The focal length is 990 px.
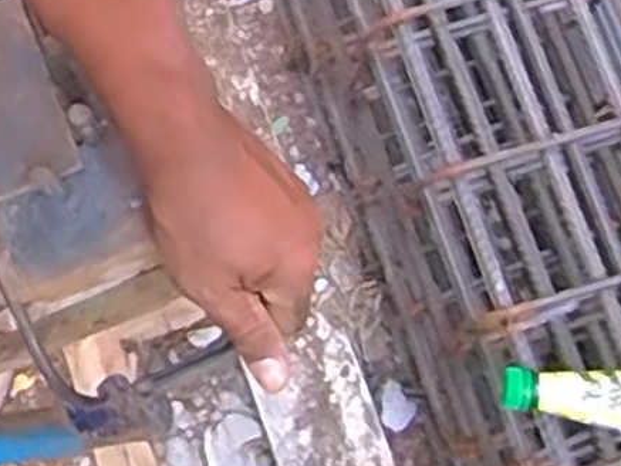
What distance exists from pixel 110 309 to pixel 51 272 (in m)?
0.089

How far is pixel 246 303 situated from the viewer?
452mm

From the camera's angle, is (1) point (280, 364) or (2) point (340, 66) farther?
(2) point (340, 66)

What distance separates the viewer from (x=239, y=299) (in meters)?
0.449

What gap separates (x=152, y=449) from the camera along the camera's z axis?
3.815 ft

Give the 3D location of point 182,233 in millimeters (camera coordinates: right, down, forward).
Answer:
(-56, 0, 429)

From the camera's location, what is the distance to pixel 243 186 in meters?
0.430

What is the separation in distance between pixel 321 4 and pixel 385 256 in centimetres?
27.6

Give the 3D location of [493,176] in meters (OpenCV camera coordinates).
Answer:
(0.157, -0.049, 0.879)

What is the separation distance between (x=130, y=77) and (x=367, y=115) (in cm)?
59.8

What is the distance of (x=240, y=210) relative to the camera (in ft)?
1.411

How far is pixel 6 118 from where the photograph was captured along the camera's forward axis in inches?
18.53

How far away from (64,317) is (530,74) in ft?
1.789

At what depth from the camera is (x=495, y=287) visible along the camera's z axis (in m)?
0.784

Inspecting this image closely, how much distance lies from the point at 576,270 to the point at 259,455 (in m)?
0.454

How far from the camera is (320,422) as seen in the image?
1163mm

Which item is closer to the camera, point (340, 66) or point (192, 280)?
point (192, 280)

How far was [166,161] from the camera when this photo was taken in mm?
409

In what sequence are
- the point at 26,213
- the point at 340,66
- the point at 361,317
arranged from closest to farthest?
the point at 26,213
the point at 340,66
the point at 361,317

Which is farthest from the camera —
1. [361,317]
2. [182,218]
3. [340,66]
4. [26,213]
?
[361,317]

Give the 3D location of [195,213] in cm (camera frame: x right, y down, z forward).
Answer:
(-5.0, -0.8, 42.5)

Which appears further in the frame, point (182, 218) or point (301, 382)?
point (301, 382)

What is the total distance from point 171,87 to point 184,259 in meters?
0.086
